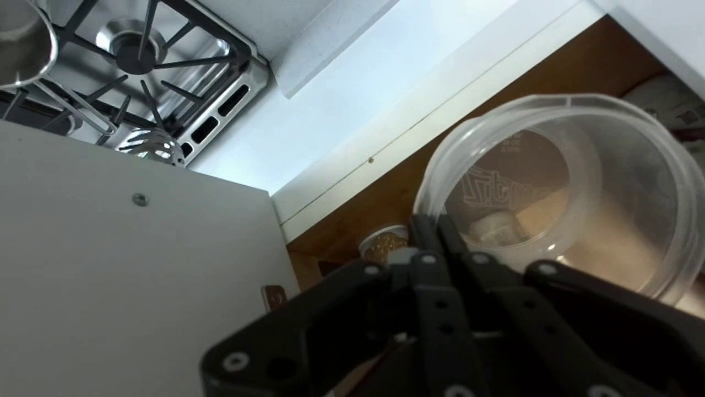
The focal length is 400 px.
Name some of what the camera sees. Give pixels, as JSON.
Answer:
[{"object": "container", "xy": [634, 182]}, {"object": "jar", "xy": [385, 243]}]

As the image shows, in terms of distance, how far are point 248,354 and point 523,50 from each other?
0.267 m

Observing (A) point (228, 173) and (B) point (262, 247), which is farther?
(A) point (228, 173)

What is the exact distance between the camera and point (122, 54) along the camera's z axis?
0.714 meters

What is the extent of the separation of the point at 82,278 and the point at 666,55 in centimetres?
32.5

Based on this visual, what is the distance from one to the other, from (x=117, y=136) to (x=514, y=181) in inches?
33.57

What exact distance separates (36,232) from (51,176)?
0.038 m

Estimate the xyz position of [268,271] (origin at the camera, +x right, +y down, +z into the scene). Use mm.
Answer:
(-65, 53, 301)

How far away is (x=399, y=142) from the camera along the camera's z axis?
30.9 centimetres

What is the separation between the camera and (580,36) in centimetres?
26.1

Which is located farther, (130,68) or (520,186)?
(130,68)

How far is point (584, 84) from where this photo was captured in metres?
0.312

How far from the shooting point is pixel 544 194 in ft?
0.734

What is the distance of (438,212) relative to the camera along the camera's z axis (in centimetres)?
16.8

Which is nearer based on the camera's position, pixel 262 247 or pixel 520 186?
pixel 520 186

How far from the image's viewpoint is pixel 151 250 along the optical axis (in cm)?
23.5

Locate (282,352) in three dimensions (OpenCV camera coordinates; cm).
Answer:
(-1.6, 3.3, 8.8)

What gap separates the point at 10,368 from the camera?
0.155 m
